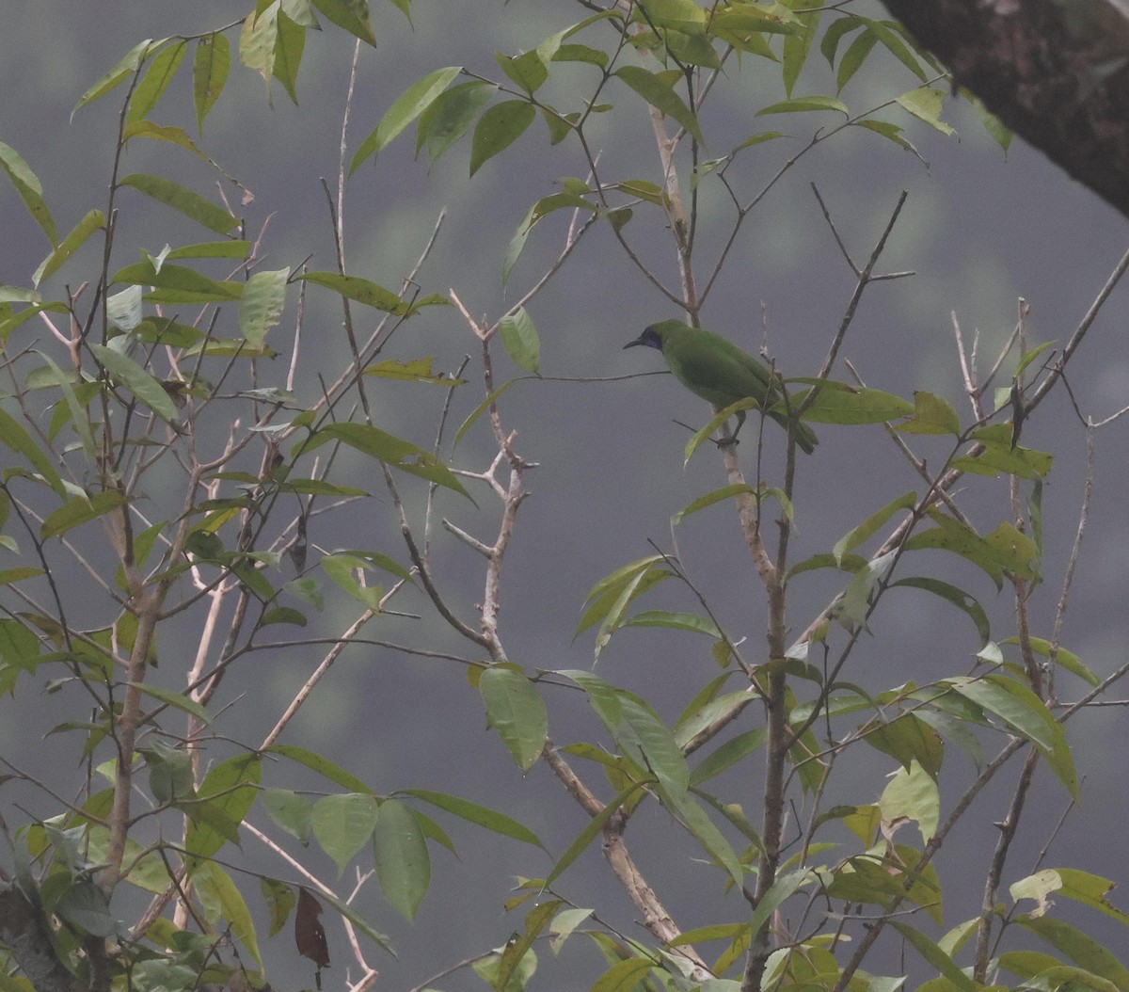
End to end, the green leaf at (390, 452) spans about twelve centimetres.
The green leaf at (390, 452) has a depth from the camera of one hundred fifty centimetres.
